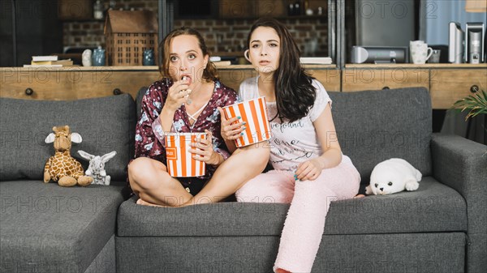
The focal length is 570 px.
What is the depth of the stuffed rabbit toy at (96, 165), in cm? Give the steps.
Edges: (77, 152), (116, 152)
True span ≈ 16.4 cm
Span in pixels = 116 - 77 = 39 px
Distance = focal length × true span / span in pixels = 570 × 16.4 / 39 = 239.7 cm
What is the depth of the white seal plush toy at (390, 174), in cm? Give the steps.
Edges: (366, 186), (421, 179)
True span ≈ 21.2 cm
Span in pixels = √((421 - 366)² + (186 - 179)²) = 55 px
Distance = focal length × true span / span in pixels = 570 × 21.2 / 55 = 219.7 cm
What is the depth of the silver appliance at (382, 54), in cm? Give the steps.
Edges: (350, 54), (407, 54)
True span ≈ 29.6 cm
Span in pixels = 407 - 350 = 57 px
Distance = focal length × true span / span in pixels = 570 × 29.6 / 57 = 296.0 cm
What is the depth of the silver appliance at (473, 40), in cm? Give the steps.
Edges: (474, 22), (474, 63)
True span ≈ 20.9 cm
Span in pixels = 63 - 22 = 41 px
Distance = focal length × true span / span in pixels = 570 × 20.9 / 41 = 290.6 cm
